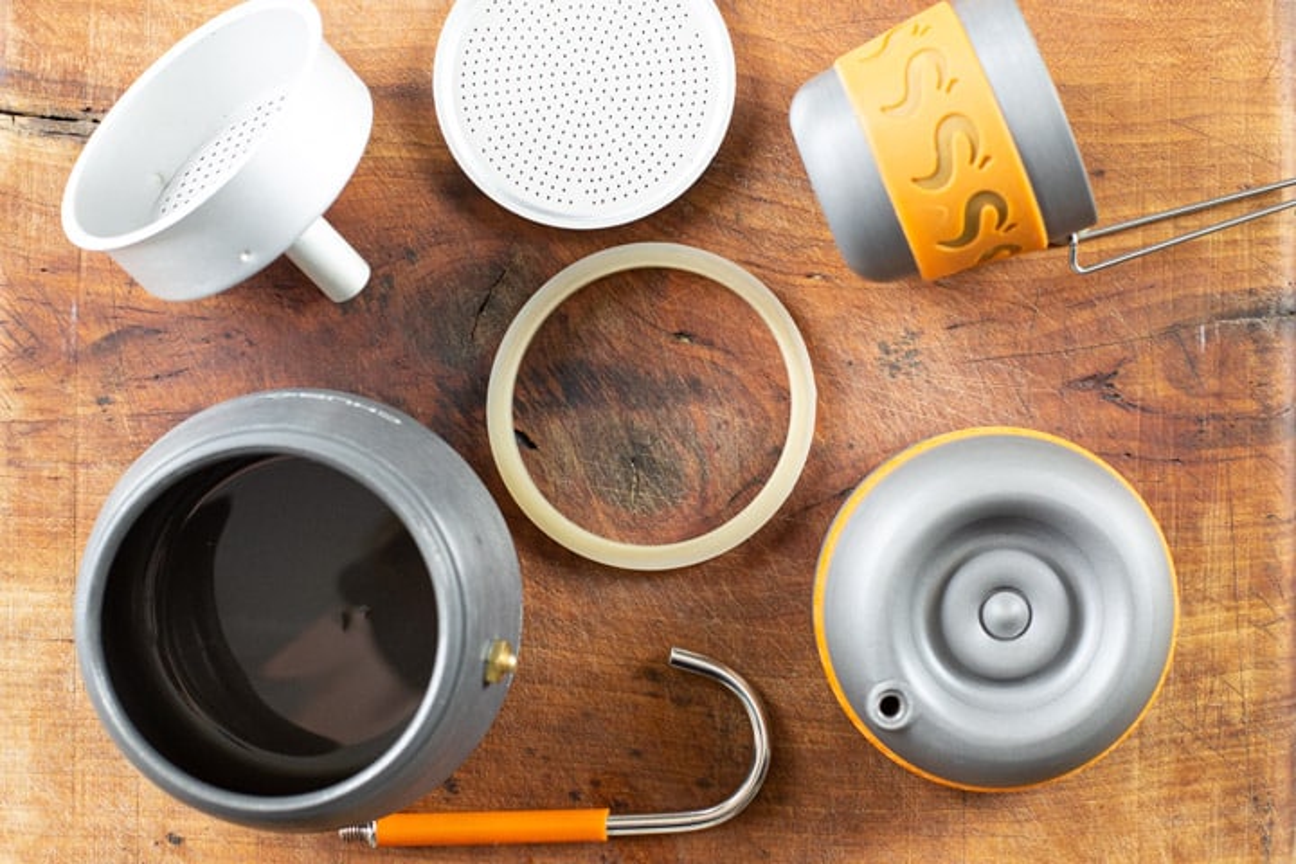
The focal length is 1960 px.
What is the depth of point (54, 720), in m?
0.444
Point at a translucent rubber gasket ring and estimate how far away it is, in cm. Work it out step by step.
Position in the image: (533, 326)
Edges: (497, 467), (803, 348)
Apparent size = sqrt((803 - 497)^2 + (467 - 348)^2) = 328 px
Actual size: about 7.3 cm
Distance from the camera = focal length * actual size / apparent size = 1960 * 7.3 / 328 = 43.6 cm
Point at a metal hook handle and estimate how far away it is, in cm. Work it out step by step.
Position in the image: (584, 818)
Edges: (346, 839), (767, 742)
Apparent size = sqrt((767 - 346)^2 + (839 - 742)^2) = 432 px
Actual size: about 9.6 cm
Distance from the camera = focal length * actual size / apparent size = 1960 * 9.6 / 432 = 43.6 cm
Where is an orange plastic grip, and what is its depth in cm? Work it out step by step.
Position in the image: (492, 828)
Edges: (375, 830), (605, 825)
Apparent size = sqrt((605 - 375)^2 + (830 - 825)^2) = 230 px
Actual size: about 5.1 cm
Distance from the camera = focal length * actual size / apparent size = 1960 * 5.1 / 230 = 43.5 cm
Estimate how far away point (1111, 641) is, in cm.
40.5
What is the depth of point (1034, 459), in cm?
40.6
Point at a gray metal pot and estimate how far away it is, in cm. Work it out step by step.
Position in the image: (299, 609)
Edges: (87, 681), (508, 540)
Apparent size = sqrt((508 - 87)^2 + (681 - 540)^2) = 444 px
Actual size: about 9.1 cm
Distance from the camera = focal length * actual size / apparent size = 1960 * 9.1 / 444 = 40.2 cm
